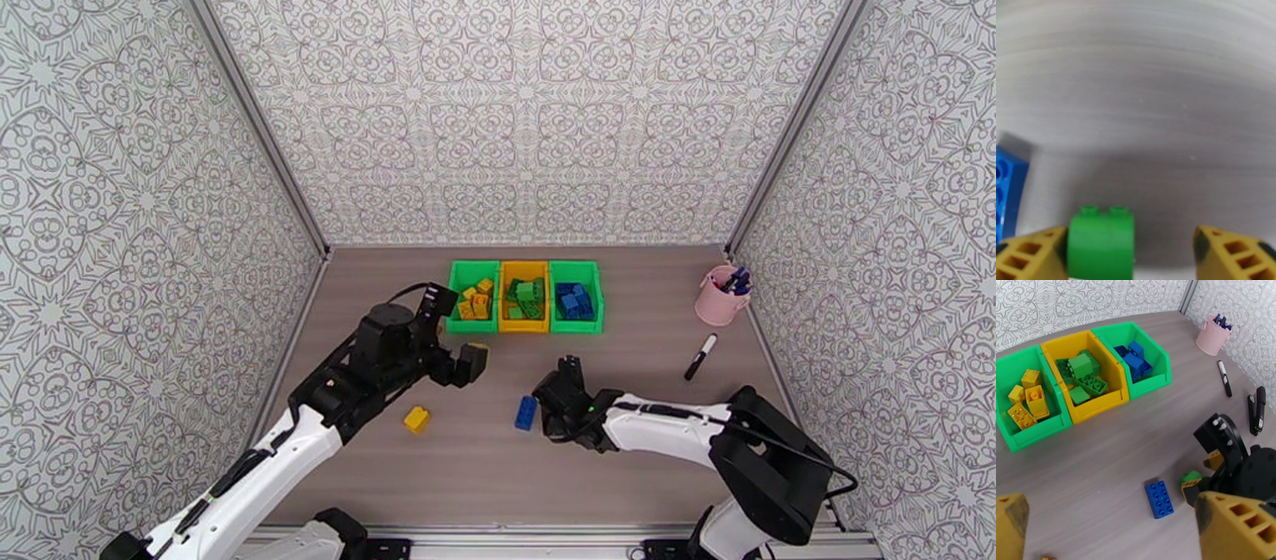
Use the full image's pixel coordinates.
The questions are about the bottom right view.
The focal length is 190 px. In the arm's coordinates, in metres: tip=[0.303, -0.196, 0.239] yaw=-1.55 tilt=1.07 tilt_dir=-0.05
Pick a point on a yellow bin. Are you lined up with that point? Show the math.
Yellow bin: pixel (1101, 410)
Spot straight below the gripper: (1089, 520)
Offset right in the image ≈ 0.013 m
Offset up in the image ≈ 0.189 m
Image right, in the arm's axes = (cos(yaw), sin(yaw)) = (cos(-1.55), sin(-1.55)) = (0.021, -1.000)
Image up, in the arm's axes = (-sin(yaw), cos(yaw)) = (1.000, 0.021)
Move = offset right × image right + offset up × image up = 0.013 × (0.021, -1.000) + 0.189 × (1.000, 0.021) = (0.189, -0.009) m
Goal = tip + move = (0.303, -0.196) + (0.189, -0.009) = (0.492, -0.205) m
Length of the move = √(0.189² + (-0.009)²) = 0.189 m
Lined up (within 0.02 m)? 0.189 ≥ 0.02, so no
